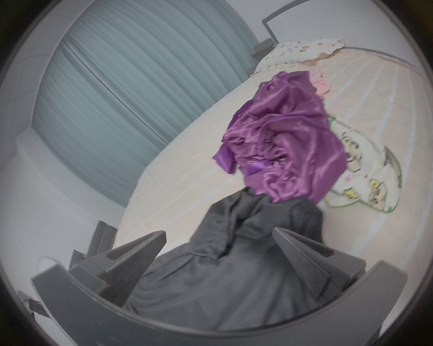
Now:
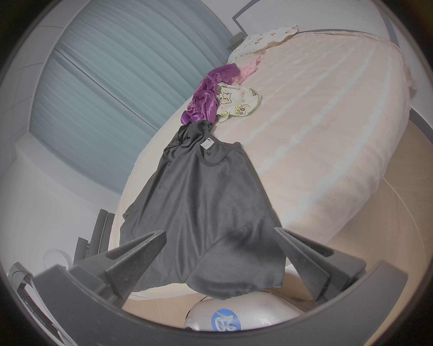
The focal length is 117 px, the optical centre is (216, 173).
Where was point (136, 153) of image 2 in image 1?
[141, 165]
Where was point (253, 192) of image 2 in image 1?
out of view
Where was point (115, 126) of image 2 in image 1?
[119, 134]
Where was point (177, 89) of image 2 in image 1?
[193, 97]
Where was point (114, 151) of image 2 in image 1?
[117, 161]
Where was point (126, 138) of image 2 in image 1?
[131, 148]
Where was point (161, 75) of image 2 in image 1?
[176, 80]
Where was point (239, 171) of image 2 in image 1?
out of view
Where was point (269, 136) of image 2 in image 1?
out of view
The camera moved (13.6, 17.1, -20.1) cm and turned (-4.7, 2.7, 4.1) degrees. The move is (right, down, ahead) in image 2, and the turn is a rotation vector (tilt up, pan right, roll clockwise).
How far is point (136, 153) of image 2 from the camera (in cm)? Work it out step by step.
Same point in image 1: (141, 165)
Lens distortion: too large to triangulate
Depth by eye ≈ 165.4 cm
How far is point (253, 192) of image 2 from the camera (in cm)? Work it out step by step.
Same point in image 1: out of view, so can't triangulate
Depth by eye ≈ 15.5 cm
